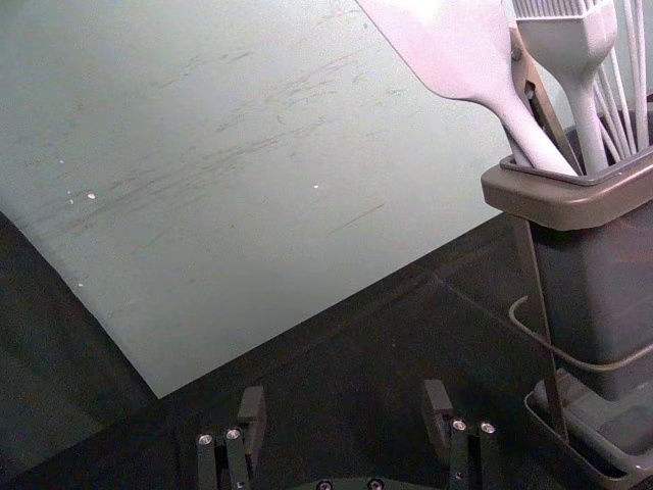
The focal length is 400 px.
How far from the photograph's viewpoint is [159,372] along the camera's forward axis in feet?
2.274

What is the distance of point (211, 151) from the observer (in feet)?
2.066

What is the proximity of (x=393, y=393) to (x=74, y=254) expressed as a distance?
51.9 centimetres

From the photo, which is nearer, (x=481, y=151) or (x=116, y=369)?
(x=116, y=369)

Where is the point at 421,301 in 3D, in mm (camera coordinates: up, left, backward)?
(-67, -99, -426)

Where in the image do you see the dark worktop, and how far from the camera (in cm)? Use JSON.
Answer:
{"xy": [347, 358], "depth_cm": 39.4}

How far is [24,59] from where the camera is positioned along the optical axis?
523 millimetres

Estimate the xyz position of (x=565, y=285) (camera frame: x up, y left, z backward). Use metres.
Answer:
(-0.027, -0.139, -0.233)

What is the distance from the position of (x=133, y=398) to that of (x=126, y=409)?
0.018 meters

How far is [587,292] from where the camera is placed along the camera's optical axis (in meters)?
0.222

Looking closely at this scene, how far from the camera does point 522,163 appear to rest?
212mm

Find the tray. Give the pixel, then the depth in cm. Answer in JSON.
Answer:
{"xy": [601, 410], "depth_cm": 29.8}

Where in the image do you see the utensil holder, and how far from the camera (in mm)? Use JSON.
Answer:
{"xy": [571, 208], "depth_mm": 182}

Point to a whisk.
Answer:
(637, 72)

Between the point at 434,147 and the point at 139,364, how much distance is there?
654 millimetres

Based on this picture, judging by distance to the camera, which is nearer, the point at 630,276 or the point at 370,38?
the point at 630,276

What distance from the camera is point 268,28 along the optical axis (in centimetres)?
61.0

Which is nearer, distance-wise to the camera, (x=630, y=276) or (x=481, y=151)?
(x=630, y=276)

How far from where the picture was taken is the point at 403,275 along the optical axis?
470mm

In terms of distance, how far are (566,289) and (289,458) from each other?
242 mm

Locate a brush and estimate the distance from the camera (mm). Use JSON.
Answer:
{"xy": [571, 47], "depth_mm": 164}

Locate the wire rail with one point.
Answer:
(601, 366)

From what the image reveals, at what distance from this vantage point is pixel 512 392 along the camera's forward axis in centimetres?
32.2
